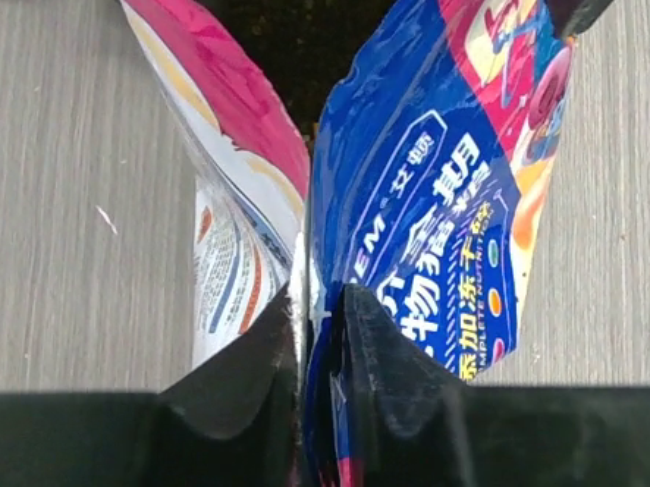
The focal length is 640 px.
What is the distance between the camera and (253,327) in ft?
0.38

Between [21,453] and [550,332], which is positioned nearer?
[21,453]

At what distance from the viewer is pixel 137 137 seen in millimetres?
447

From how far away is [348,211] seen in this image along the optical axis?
129mm

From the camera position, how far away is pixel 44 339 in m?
0.44

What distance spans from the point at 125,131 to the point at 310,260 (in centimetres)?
36.7

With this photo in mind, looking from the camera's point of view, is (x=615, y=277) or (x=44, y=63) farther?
(x=44, y=63)

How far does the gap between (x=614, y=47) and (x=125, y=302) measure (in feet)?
1.22

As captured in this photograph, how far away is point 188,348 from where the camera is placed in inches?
16.89

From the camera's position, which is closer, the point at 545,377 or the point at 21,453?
the point at 21,453

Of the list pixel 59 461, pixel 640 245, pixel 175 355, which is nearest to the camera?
pixel 59 461

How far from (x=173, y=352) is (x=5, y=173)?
181mm

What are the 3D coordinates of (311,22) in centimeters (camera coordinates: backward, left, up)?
(-32.8, 0.7, 11.6)

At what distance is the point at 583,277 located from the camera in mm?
400

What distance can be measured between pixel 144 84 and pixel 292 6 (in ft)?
0.54

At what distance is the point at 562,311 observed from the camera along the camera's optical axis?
400 millimetres

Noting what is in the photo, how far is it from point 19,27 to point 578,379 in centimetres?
46.3

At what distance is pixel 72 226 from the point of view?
0.45m

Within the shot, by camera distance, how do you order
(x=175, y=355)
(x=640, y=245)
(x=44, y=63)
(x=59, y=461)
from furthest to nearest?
(x=44, y=63), (x=175, y=355), (x=640, y=245), (x=59, y=461)

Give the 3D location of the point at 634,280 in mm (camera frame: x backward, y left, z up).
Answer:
(-396, -195, -23)

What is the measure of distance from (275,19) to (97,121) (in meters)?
0.18

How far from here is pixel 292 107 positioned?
0.34 metres

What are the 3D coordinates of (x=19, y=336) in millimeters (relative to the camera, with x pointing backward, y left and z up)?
(-445, 212, -64)
